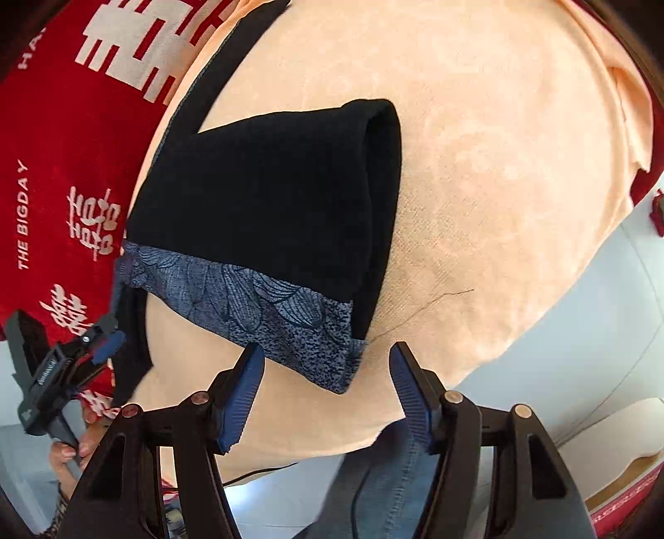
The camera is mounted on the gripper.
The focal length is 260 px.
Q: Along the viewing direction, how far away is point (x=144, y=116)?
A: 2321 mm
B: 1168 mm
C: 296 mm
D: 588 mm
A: C
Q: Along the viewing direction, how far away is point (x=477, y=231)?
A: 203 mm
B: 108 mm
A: B
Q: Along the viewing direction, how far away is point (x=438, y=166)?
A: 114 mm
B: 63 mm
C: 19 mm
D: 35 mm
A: A
